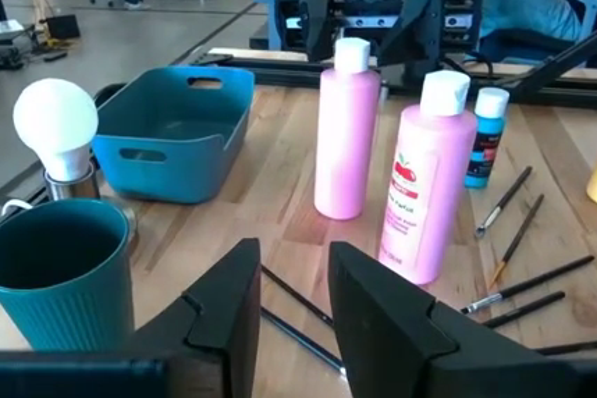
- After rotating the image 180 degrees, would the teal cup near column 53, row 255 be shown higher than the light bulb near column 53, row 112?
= yes
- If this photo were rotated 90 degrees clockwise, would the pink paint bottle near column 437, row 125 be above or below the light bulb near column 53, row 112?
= below
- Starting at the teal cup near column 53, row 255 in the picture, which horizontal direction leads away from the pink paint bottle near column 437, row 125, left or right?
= left
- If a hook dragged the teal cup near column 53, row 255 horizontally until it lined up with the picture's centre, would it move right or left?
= right
